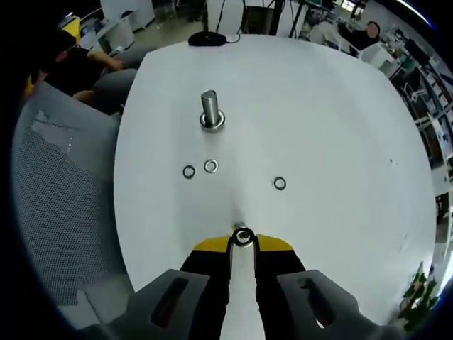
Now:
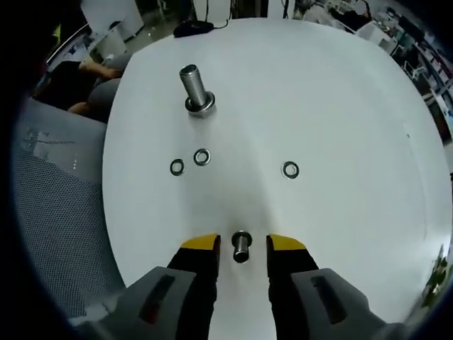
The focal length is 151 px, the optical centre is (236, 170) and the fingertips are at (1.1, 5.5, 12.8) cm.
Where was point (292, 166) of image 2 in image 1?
[281, 180]
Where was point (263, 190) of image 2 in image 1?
[257, 198]
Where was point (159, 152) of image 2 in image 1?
[171, 157]
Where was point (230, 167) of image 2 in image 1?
[233, 177]
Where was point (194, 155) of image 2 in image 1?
[204, 164]
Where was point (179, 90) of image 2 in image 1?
[191, 101]
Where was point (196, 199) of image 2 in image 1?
[203, 200]
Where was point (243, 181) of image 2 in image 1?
[242, 189]
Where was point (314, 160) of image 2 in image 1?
[300, 176]
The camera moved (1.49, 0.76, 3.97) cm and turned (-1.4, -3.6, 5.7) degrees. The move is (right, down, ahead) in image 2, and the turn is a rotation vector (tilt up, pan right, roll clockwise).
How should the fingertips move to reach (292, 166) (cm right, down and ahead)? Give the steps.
Same point in image 1: (281, 180)
Lens distortion: small
Corrected for the turn = (281, 180) rotated by (1.4, 3.6, -5.7) degrees = (292, 171)
Parallax in y = 171 − 166 = 5 px, too small to triangulate
Depth ≈ 15.7 cm
Right of the camera ≈ 6.0 cm
Down from the camera ≈ -0.4 cm
Offset = (right, down, depth) − fingertips = (6.0, -0.4, 15.7) − (1.1, 5.5, 12.8) = (4.9, -5.9, 2.9) cm
Between the fingers? no
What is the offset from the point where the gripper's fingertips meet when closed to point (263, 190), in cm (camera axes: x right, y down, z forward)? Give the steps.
Same point in image 1: (257, 198)
Lens distortion: small
Corrected for the turn = (257, 198) rotated by (1.4, 3.6, -5.7) degrees = (269, 192)
Parallax in x = 269 − 263 = 6 px, too small to triangulate
Depth ≈ 15.2 cm
Right of the camera = (x − centre x) × depth ÷ focal length = (263 − 236) × 15.2 ÷ 151 = 2.7 cm
Down from the camera = (y − centre y) × depth ÷ focal length = (190 − 170) × 15.2 ÷ 151 = 2.0 cm
Offset = (right, down, depth) − fingertips = (2.7, 2.0, 15.2) − (1.1, 5.5, 12.8) = (1.6, -3.5, 2.4) cm
Between the fingers? no
